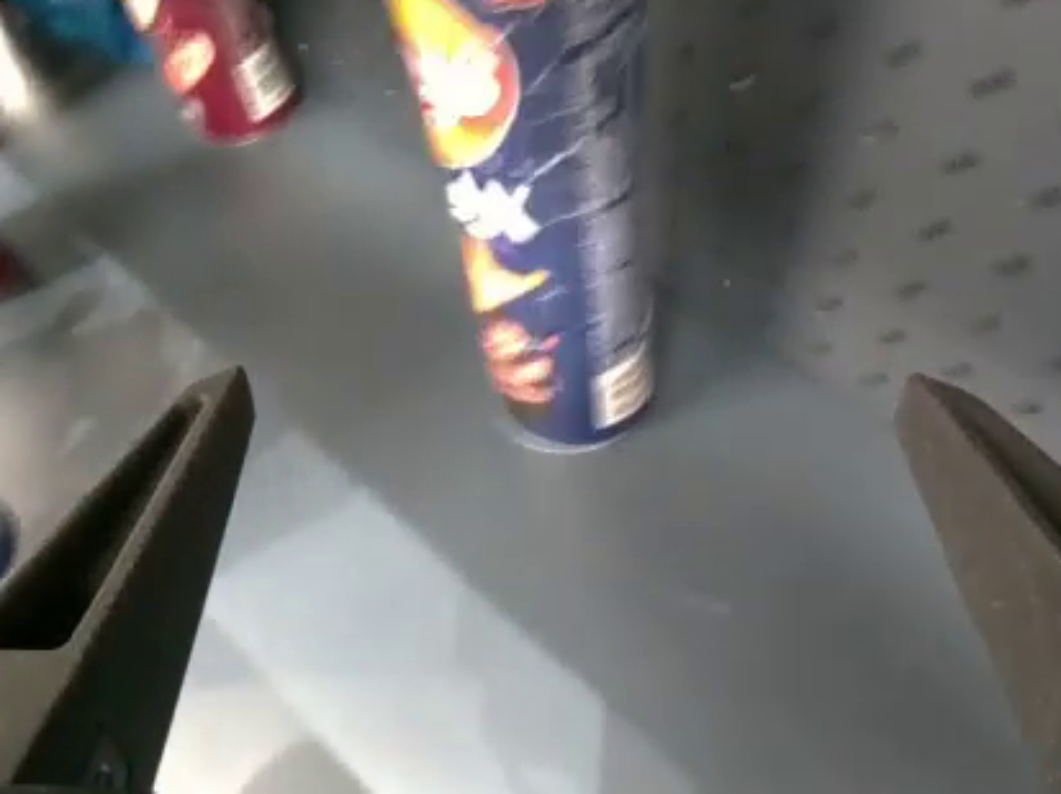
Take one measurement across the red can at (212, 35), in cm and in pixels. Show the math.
Actual size: about 6.1 cm
Edge pixels: (159, 60), (266, 11)
Apparent size = sqrt((266 - 159)^2 + (60 - 11)^2) = 118 px
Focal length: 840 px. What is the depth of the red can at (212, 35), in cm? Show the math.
Distance = focal length * actual size / apparent size = 840 * 6.1 / 118 = 43.4 cm
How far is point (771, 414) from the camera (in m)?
0.331
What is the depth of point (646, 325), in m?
0.293
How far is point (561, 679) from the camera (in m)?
0.287
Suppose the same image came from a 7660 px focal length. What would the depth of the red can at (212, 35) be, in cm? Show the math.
Distance = focal length * actual size / apparent size = 7660 * 6.1 / 118 = 396.0 cm
